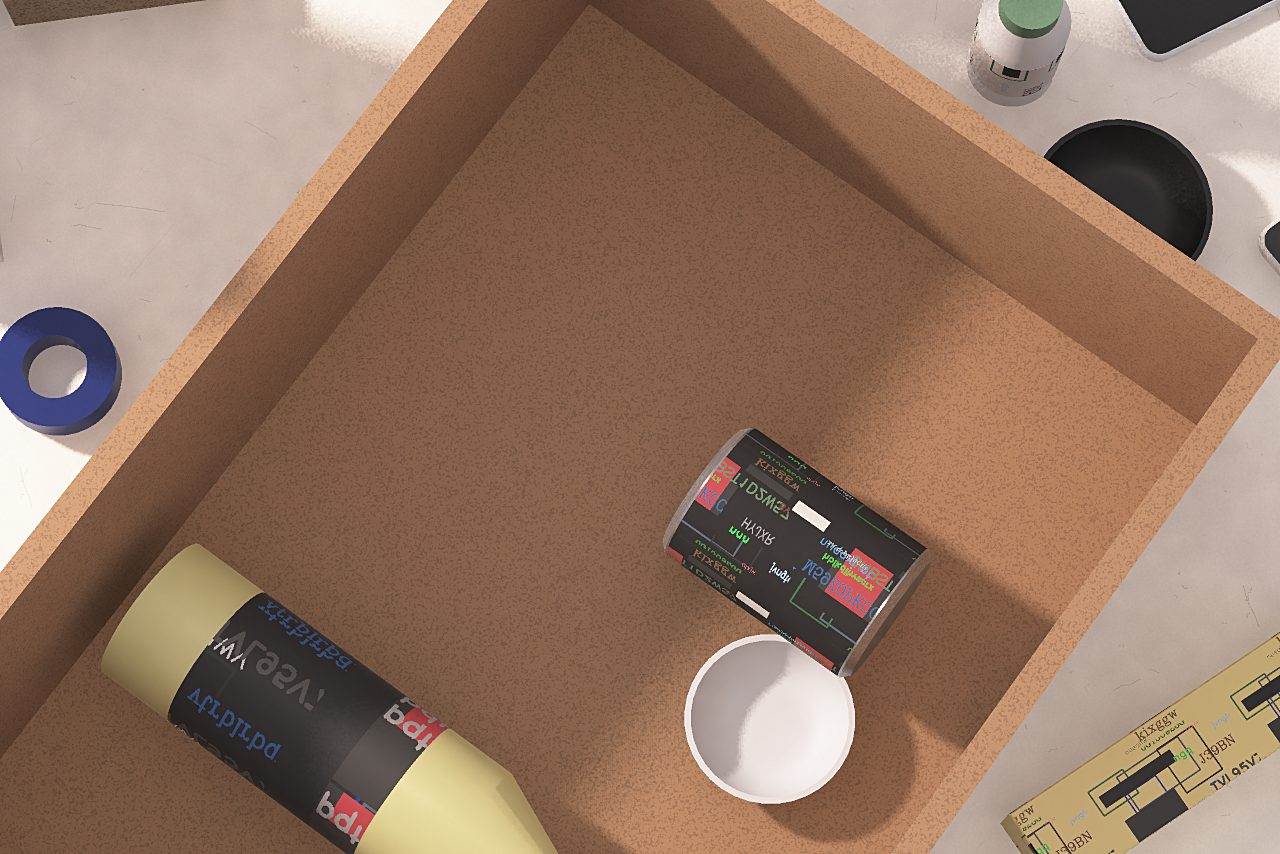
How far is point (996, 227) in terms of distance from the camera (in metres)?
1.622

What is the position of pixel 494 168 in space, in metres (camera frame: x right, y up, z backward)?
(-0.073, 0.130, -1.713)

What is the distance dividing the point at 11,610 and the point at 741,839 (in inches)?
14.67

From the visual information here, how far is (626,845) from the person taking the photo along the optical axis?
5.362 feet

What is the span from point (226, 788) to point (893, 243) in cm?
42.6

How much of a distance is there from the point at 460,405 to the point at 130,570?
0.182 m

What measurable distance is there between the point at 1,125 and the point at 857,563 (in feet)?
1.625

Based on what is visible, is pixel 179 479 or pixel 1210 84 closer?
pixel 179 479

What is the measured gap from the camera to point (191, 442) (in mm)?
1586

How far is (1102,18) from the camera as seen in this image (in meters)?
1.736

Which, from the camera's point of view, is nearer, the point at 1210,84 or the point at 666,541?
the point at 666,541

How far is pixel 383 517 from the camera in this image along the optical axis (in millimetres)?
1671

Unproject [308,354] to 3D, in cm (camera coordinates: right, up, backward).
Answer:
(-16.3, 3.6, -167.7)

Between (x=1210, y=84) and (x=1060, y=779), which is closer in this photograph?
(x=1060, y=779)

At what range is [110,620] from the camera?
165.8cm

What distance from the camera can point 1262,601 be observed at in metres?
1.666

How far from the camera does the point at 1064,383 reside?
1.688m

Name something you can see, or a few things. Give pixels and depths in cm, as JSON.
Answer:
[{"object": "can", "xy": [796, 551], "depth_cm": 158.5}]
